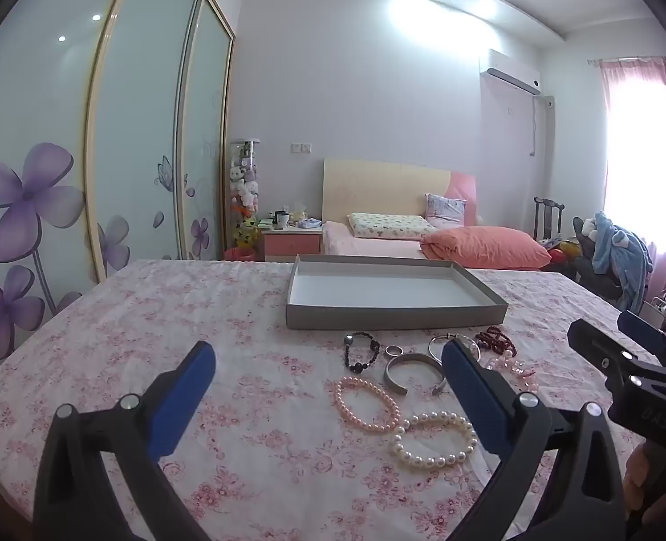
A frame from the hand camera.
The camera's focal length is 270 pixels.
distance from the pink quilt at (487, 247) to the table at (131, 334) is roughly 147.6 cm
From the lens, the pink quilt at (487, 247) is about 127.1 cm away.
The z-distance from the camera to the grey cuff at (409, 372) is 27.3 cm.
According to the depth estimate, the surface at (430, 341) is 32.5 cm from the camera.
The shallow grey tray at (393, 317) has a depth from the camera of 34.1 cm.
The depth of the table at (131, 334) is 28.3 cm.
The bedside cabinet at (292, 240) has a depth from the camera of 209.1 cm.
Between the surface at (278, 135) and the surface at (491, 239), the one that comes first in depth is the surface at (491, 239).
